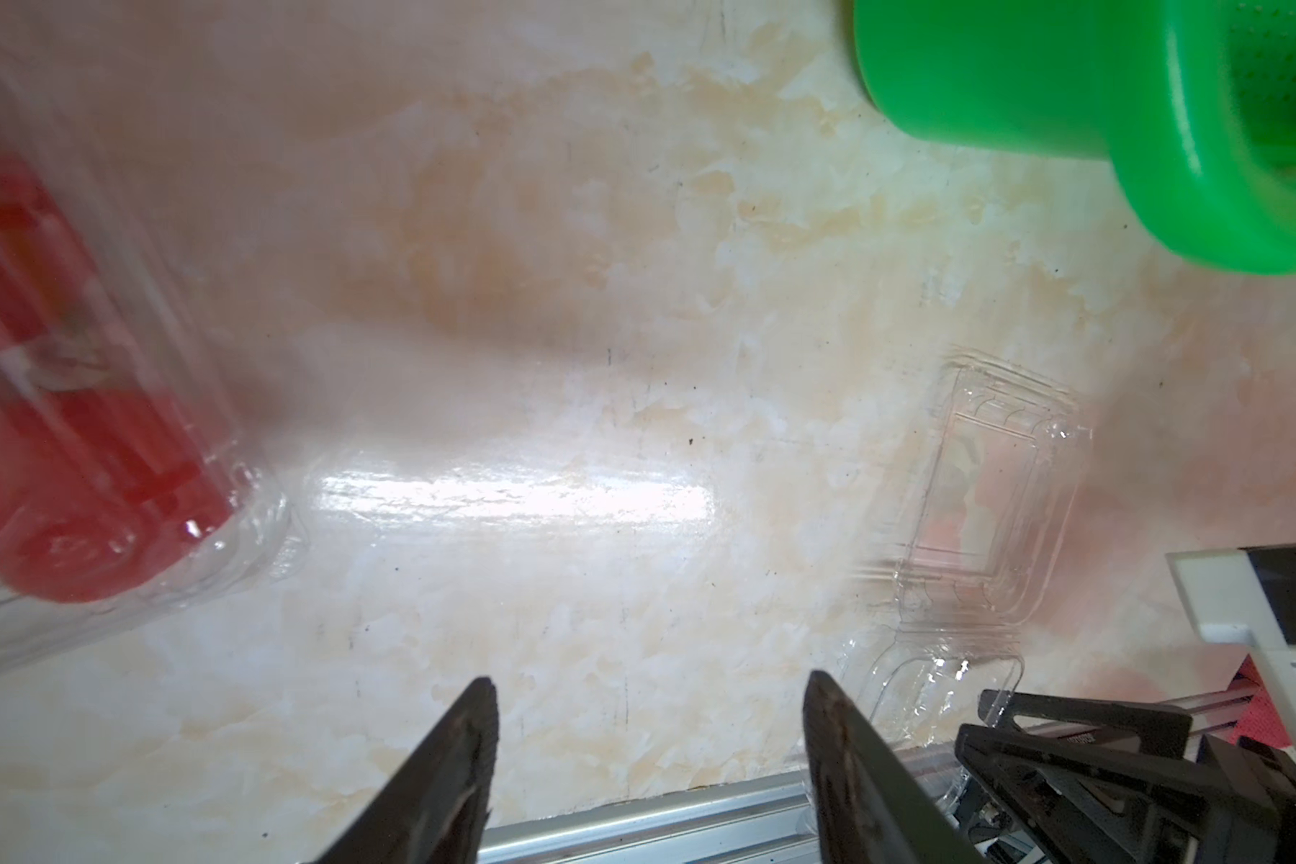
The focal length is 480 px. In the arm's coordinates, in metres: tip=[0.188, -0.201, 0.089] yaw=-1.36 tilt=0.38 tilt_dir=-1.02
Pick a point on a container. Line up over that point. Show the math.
Container: at (1173, 88)
Spot straight below the gripper: (564, 508)
Error right in the image ≈ 0.070 m
Error up in the image ≈ 0.098 m
Image right, in the arm's axes = (cos(yaw), sin(yaw)) = (cos(-1.36), sin(-1.36)) = (0.209, -0.978)
Image up, in the arm's axes = (-sin(yaw), cos(yaw)) = (0.978, 0.209)
Move = error right · image right + error up · image up = 0.070 · (0.209, -0.978) + 0.098 · (0.978, 0.209) = (0.110, -0.048) m
Target = tip + move = (0.188, -0.201) + (0.110, -0.048) = (0.298, -0.249) m
Distance to move = √(0.110² + (-0.048)²) = 0.120 m
Lined up already (within 0.02 m)? 0.120 ≥ 0.02, so no
